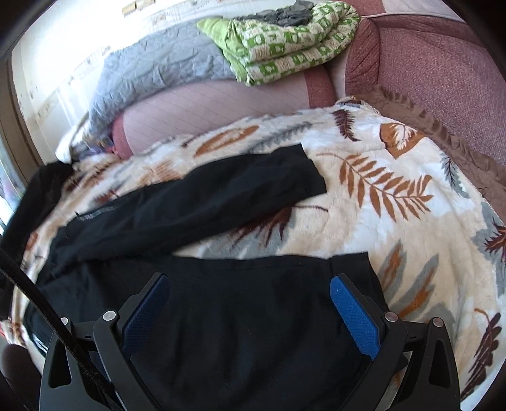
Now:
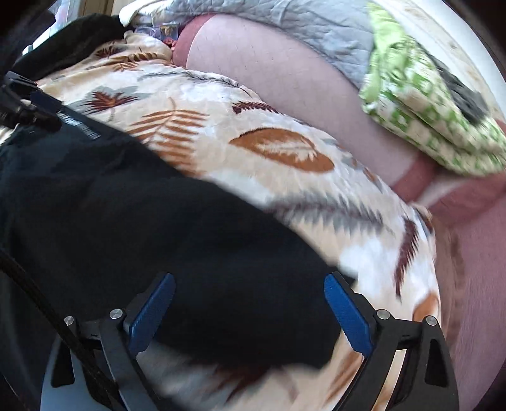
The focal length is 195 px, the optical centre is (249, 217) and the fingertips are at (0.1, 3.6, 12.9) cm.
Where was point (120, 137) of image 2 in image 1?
[134, 192]
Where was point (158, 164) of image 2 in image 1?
[165, 183]
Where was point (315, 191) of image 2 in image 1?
[253, 140]
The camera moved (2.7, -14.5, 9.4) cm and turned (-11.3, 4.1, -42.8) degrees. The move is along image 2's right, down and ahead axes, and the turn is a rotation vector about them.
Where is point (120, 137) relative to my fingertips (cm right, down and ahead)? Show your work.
In image 1: (134, 192)
Lens distortion: too large to triangulate
Depth ≈ 17.0 cm
Right of the camera ≈ -14.6 cm
Down from the camera ≈ -9.1 cm
Offset = (right, down, depth) - fingertips = (-14.6, -9.1, 17.0) - (0.1, 3.6, 12.9) = (-14.7, -12.7, 4.1) cm
Would closing now pinch that exact spot? no
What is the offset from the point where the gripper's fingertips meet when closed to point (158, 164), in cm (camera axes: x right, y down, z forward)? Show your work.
In image 1: (165, 183)
Lens distortion: too large to triangulate
Depth ≈ 17.5 cm
Right of the camera ≈ -9.1 cm
Down from the camera ≈ -5.4 cm
Offset = (right, down, depth) - fingertips = (-9.1, -5.4, 17.5) - (0.1, 3.6, 12.9) = (-9.2, -9.0, 4.6) cm
Would closing now pinch that exact spot? no
